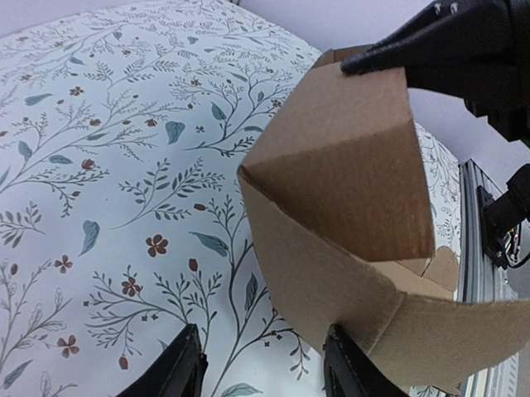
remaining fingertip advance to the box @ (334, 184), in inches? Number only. 0.5
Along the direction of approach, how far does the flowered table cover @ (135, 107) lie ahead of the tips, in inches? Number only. 8.3
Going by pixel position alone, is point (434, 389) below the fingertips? yes
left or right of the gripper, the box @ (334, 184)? right
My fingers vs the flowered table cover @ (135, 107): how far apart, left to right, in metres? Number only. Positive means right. -0.132
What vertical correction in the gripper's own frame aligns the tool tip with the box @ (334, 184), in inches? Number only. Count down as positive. -2.2
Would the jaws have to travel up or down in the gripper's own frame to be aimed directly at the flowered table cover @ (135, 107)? up
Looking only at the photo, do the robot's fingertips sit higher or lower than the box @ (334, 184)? lower
